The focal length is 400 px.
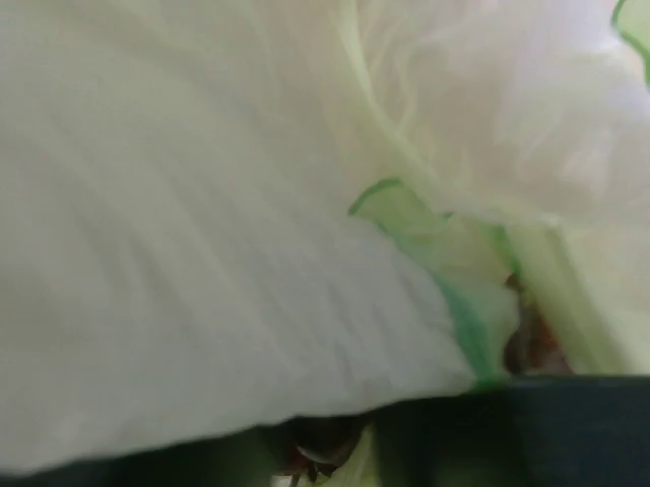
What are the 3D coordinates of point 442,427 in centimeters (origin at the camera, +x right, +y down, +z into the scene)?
(1.4, 2.3, 5.2)

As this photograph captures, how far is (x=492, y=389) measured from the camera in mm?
40

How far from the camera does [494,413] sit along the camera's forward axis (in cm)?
4.0

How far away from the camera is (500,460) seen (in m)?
0.039

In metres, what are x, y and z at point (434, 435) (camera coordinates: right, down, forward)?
(0.014, 0.026, 0.055)

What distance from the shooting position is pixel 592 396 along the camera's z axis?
0.032m

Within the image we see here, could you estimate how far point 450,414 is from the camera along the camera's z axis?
0.157ft

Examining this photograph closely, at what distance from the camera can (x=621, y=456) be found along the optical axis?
2.9cm

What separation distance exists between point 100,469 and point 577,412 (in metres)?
0.040

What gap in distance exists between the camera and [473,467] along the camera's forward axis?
46 mm

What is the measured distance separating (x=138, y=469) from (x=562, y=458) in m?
0.038

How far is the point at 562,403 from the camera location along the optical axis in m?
0.032

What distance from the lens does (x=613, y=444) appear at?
0.030m

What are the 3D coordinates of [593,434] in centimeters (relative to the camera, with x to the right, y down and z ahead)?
(2.0, 1.4, 3.0)
